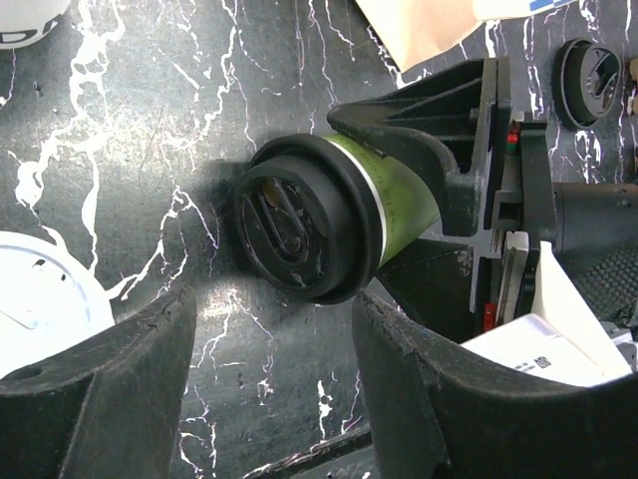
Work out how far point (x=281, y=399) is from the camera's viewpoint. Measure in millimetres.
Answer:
about 274 mm
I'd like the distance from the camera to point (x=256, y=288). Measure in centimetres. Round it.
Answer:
about 26 cm
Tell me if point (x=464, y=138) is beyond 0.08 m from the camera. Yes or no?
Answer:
yes
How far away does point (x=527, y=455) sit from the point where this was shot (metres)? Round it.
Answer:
about 0.05 m
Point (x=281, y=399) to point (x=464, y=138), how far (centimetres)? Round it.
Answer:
about 19 cm
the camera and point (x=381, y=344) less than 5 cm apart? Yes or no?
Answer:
no
